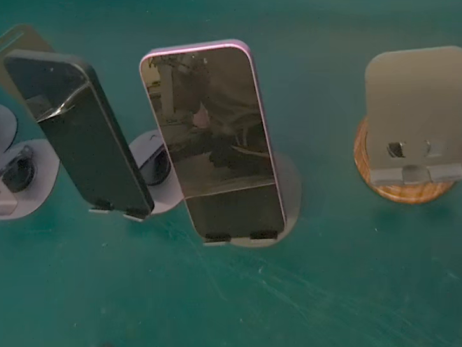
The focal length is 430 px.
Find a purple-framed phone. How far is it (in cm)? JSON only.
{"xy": [201, 81], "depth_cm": 26.2}
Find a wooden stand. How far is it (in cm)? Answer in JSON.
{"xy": [405, 193], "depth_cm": 34.9}
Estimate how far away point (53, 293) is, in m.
0.380
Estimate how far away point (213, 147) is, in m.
0.285
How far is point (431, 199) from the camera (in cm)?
34.7
